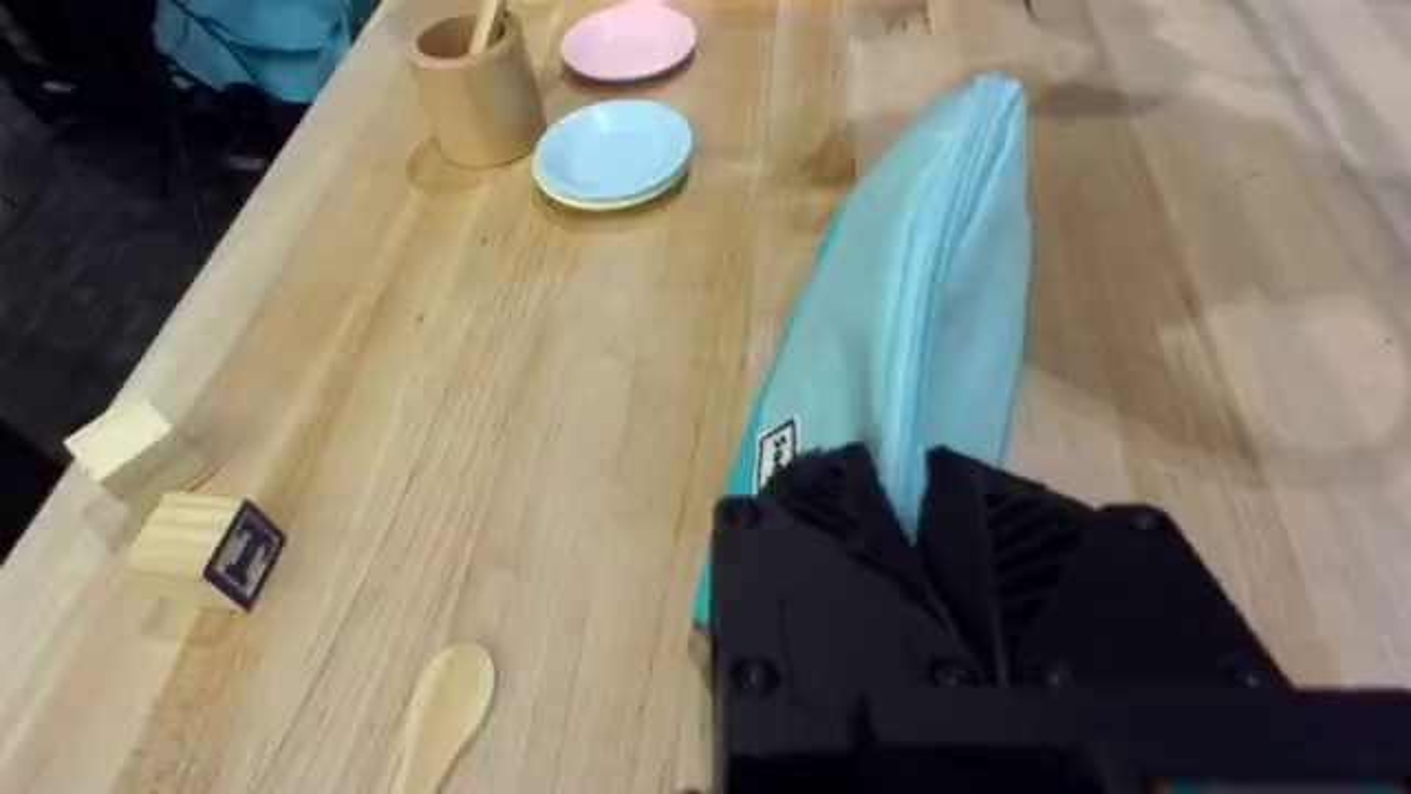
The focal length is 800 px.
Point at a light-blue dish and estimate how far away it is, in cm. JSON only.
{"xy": [614, 146], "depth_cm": 40.9}
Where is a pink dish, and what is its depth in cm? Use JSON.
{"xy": [629, 43], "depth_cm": 47.5}
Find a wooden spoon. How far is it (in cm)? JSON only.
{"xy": [453, 691], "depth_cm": 25.1}
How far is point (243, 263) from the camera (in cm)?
39.0
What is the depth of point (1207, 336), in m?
0.317
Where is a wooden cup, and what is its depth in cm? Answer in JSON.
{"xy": [481, 100], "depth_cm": 39.3}
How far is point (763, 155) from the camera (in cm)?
40.9
